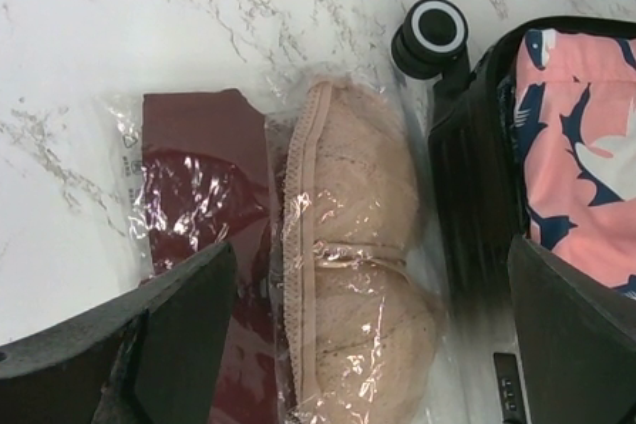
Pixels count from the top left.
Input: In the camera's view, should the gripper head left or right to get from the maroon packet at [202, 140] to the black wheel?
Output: right
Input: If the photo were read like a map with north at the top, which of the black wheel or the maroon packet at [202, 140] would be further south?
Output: the maroon packet
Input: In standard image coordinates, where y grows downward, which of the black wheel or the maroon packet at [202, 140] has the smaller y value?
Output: the black wheel
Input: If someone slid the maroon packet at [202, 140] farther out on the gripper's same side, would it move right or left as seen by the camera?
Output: left
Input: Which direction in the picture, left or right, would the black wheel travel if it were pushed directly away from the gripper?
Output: right
